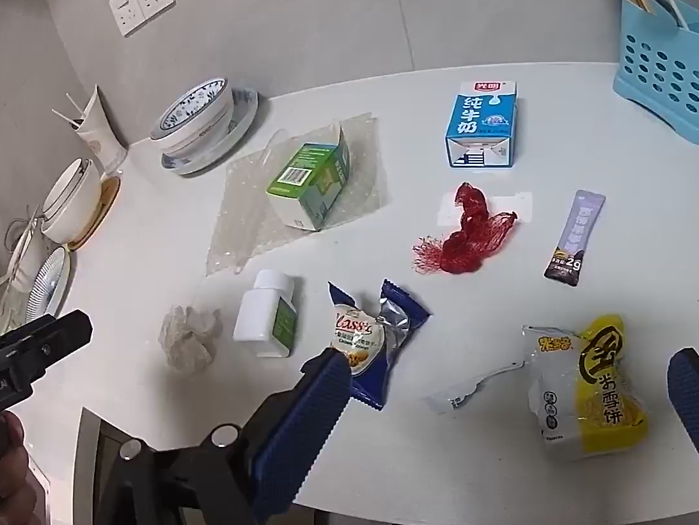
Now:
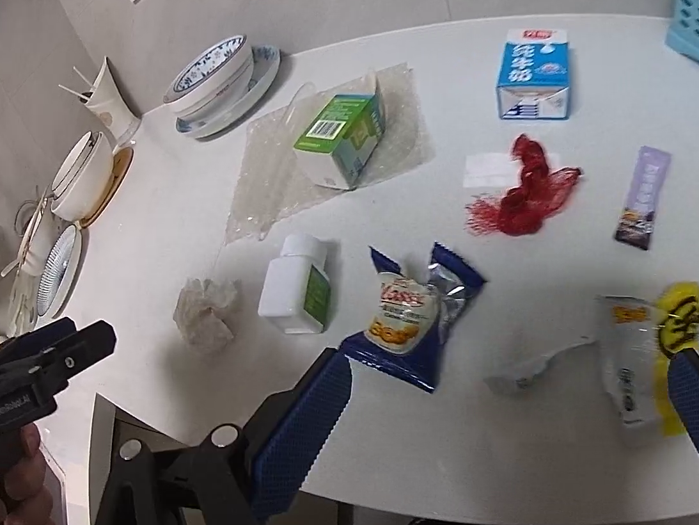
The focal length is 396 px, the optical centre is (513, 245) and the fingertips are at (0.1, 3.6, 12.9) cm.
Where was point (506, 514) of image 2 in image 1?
[451, 520]
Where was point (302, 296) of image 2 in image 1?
[271, 324]
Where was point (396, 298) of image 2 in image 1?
[348, 327]
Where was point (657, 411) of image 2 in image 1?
[579, 429]
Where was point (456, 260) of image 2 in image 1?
[403, 296]
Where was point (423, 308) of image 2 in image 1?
[372, 336]
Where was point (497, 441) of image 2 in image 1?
[435, 454]
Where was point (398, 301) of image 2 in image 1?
[350, 329]
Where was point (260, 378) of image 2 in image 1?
[236, 396]
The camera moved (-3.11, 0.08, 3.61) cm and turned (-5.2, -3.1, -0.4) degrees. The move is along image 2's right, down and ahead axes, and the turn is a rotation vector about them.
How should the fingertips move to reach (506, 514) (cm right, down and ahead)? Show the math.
Same point in image 1: (451, 520)
Lens distortion: too large to triangulate
Estimated depth ≈ 19.5 cm
Right of the camera ≈ -0.4 cm
Down from the camera ≈ 15.9 cm
Offset = (right, down, depth) - fingertips = (-0.4, 15.9, 19.5) - (0.1, 3.6, 12.9) = (-0.5, 12.3, 6.6) cm
Is that point where the fingertips would close? no
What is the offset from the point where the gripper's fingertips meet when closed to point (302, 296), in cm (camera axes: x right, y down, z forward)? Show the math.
Same point in image 1: (271, 324)
Lens distortion: too large to triangulate
Estimated depth ≈ 24.2 cm
Right of the camera ≈ -14.5 cm
Down from the camera ≈ 3.5 cm
Offset = (right, down, depth) - fingertips = (-14.5, 3.5, 24.2) - (0.1, 3.6, 12.9) = (-14.6, -0.1, 11.3) cm
Is that point where the fingertips would close? no
